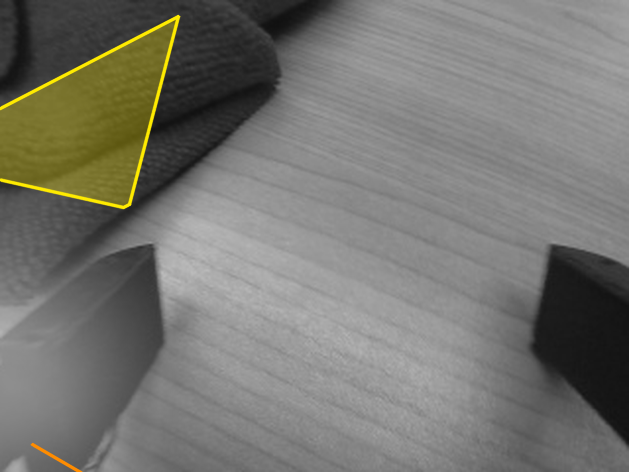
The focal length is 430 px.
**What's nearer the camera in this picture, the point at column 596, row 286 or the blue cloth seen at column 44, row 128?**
the point at column 596, row 286

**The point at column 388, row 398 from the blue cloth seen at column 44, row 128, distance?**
4.1 in

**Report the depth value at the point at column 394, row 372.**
3.8 in

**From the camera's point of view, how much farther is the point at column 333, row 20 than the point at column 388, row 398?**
2.2 in

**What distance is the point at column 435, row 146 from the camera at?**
4.9 in

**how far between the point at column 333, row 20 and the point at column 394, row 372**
4.7 in

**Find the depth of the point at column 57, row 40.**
4.4 in

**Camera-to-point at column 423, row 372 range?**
3.8 in

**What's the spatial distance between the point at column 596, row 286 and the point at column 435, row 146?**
2.6 in

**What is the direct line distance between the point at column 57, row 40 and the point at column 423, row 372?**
4.9 in

